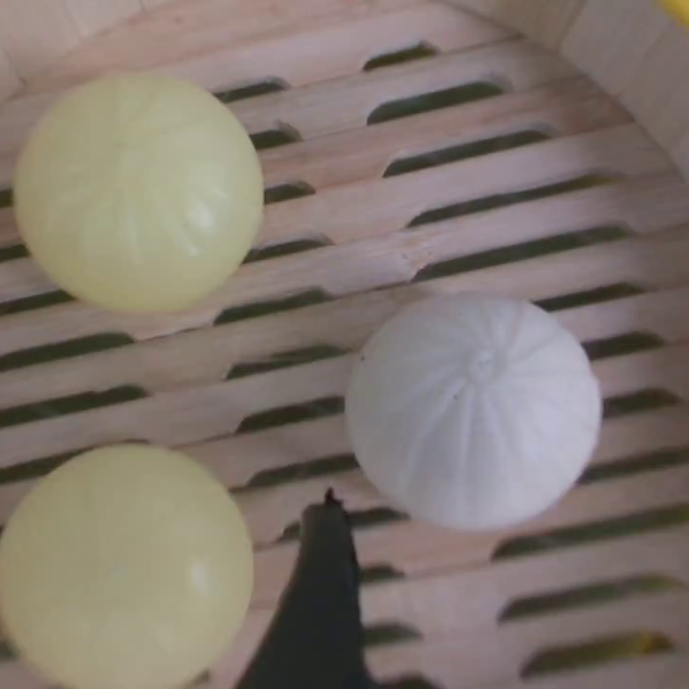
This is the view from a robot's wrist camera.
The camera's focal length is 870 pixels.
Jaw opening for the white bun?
The width of the white bun is 50 mm.
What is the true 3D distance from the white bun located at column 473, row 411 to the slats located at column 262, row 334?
The distance of the white bun from the slats is about 63 mm.
